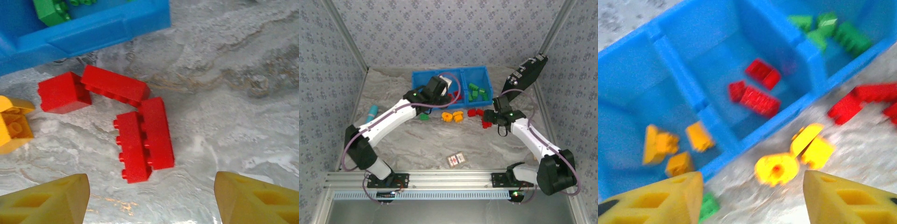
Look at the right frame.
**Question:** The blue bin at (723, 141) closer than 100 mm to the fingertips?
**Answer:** No

